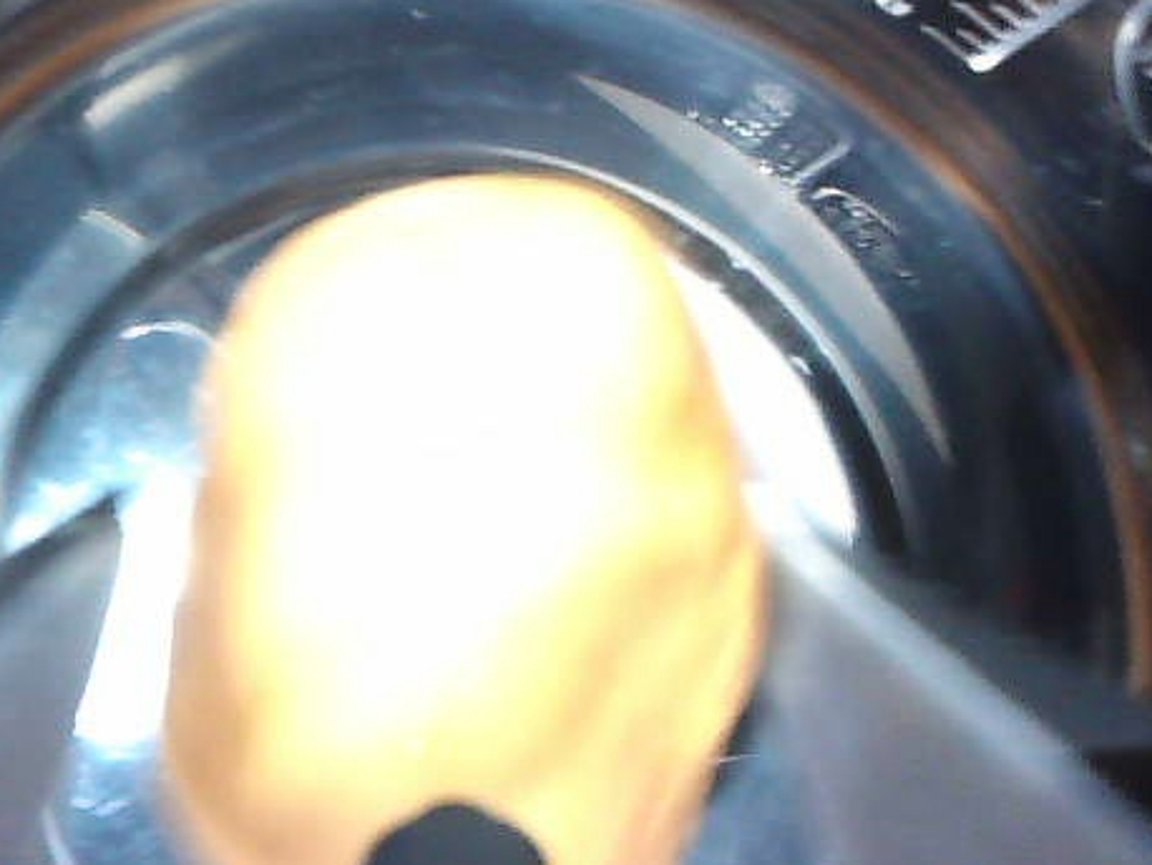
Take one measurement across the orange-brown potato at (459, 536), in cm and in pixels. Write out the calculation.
Actual size ≈ 5.6 cm
Edge pixels: (192, 536), (758, 536)
Size in pixels = 758 - 192 = 566 px
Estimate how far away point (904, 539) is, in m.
0.16
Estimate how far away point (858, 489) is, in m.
0.17
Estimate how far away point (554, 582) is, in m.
0.10
